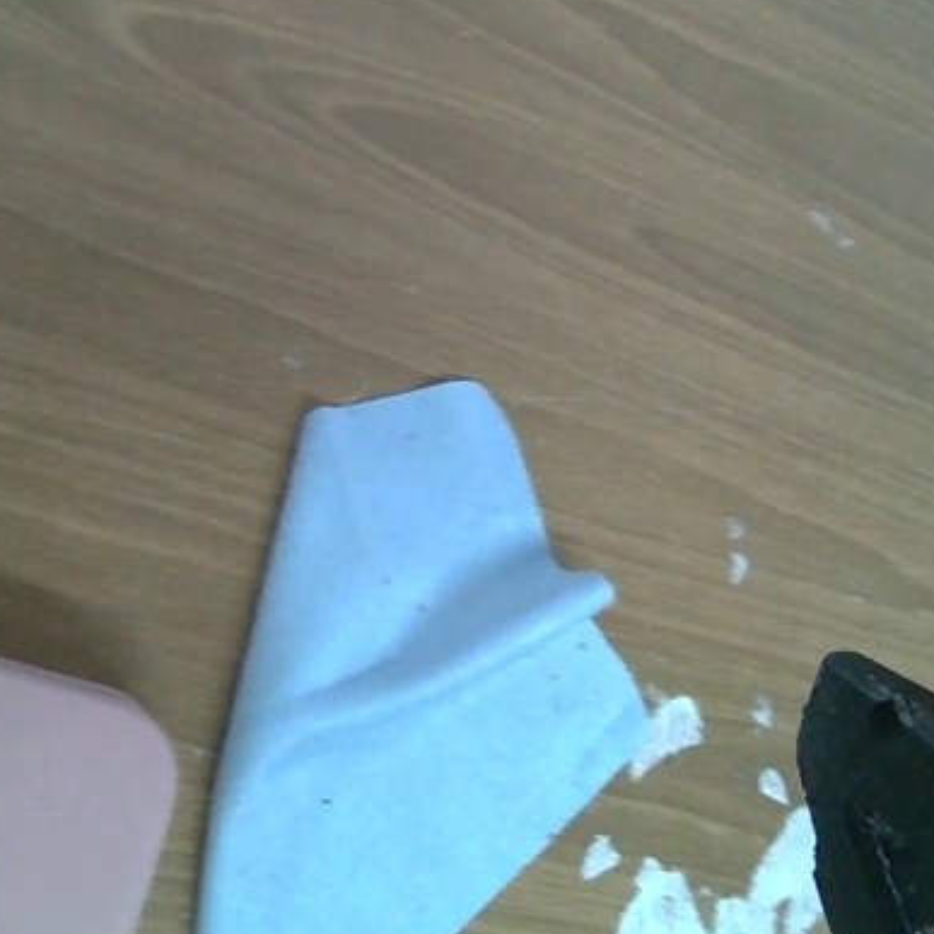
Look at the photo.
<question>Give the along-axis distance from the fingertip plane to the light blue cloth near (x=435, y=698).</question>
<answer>94 mm</answer>
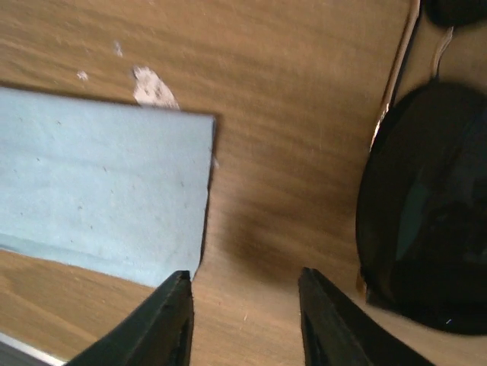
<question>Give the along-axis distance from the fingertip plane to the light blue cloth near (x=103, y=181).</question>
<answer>37 mm</answer>
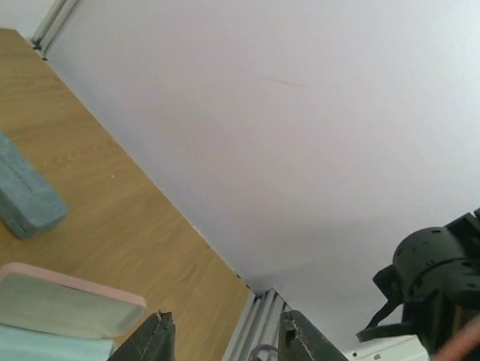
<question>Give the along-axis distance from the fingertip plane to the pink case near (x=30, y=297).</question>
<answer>221 mm</answer>
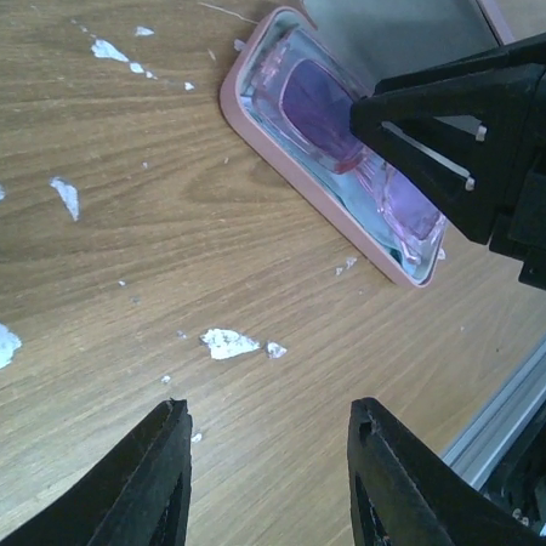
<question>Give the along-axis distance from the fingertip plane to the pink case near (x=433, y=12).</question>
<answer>162 mm</answer>
